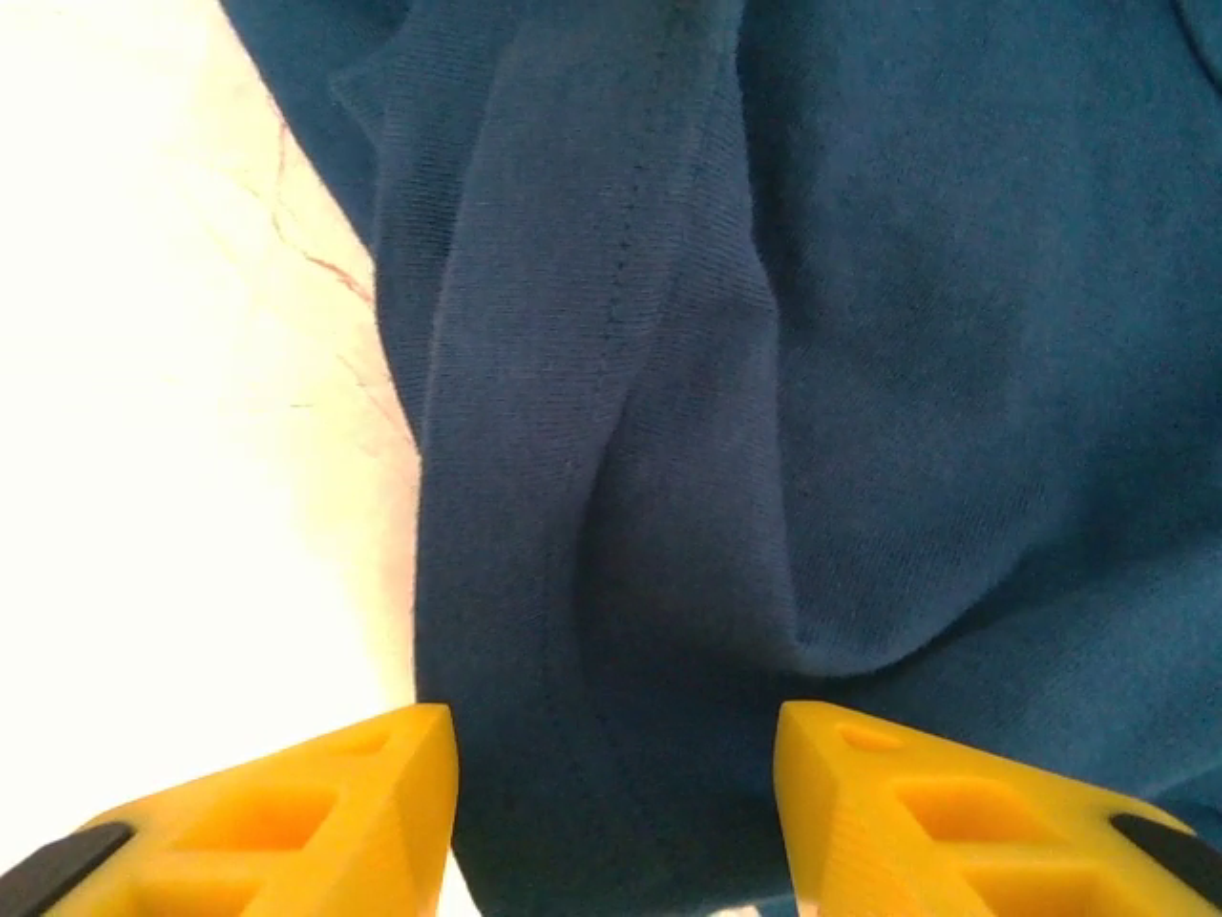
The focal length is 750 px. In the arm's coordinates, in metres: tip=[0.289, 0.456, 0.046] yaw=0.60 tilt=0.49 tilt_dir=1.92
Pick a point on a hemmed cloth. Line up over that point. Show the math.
Hemmed cloth: pixel (860, 287)
Spot straight below the gripper: (614, 744)
Gap right in the picture ≈ 0.037 m
Gap up in the picture ≈ 0.059 m
Picture right, in the arm's axes = (cos(yaw), sin(yaw)) = (cos(0.60), sin(0.60)) = (0.825, 0.565)
Picture up, in the arm's axes = (-sin(yaw), cos(yaw)) = (-0.565, 0.825)
Move = gap right × picture right + gap up × picture up = 0.037 × (0.825, 0.565) + 0.059 × (-0.565, 0.825) = (-0.003, 0.070) m
Target = tip + move = (0.289, 0.456) + (-0.003, 0.070) = (0.286, 0.526) m
Distance to move = √((-0.003)² + 0.070²) = 0.070 m
Lined up to begin with (within 0.02 m)? 0.070 ≥ 0.02, so no
